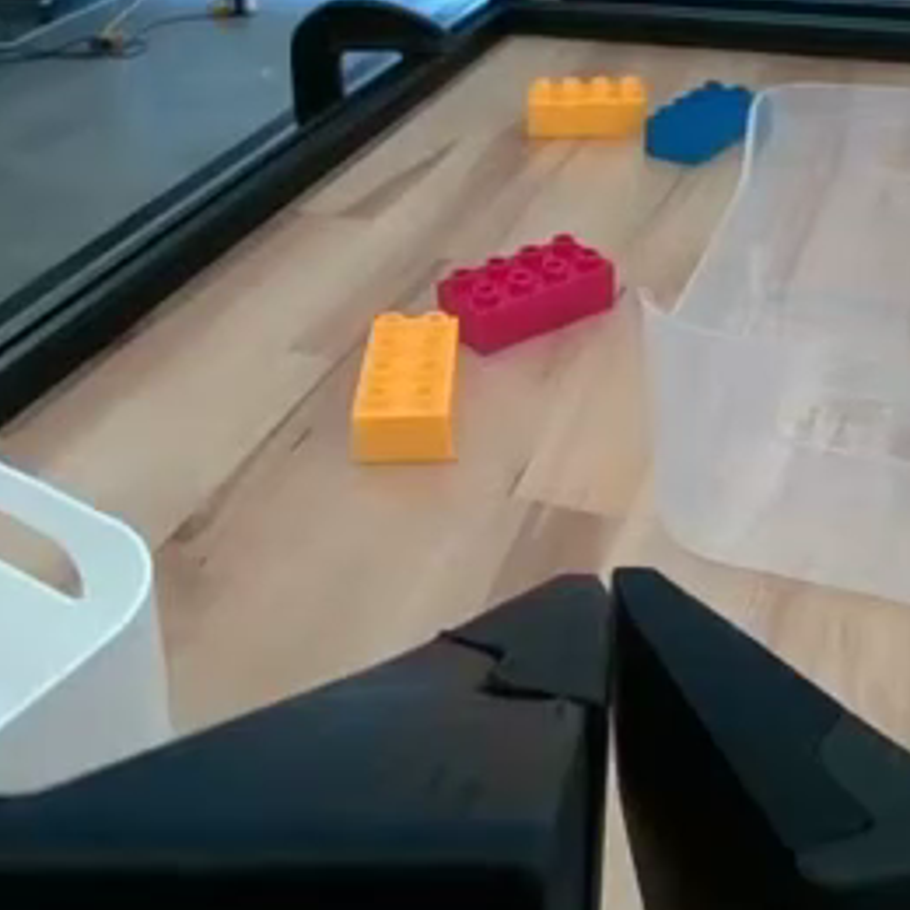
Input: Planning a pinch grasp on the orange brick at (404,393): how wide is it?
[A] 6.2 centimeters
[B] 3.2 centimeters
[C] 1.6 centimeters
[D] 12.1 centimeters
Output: [B]
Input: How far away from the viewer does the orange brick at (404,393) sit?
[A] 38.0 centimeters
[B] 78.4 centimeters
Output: [A]
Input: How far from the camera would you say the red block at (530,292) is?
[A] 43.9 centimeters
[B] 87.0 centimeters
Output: [A]
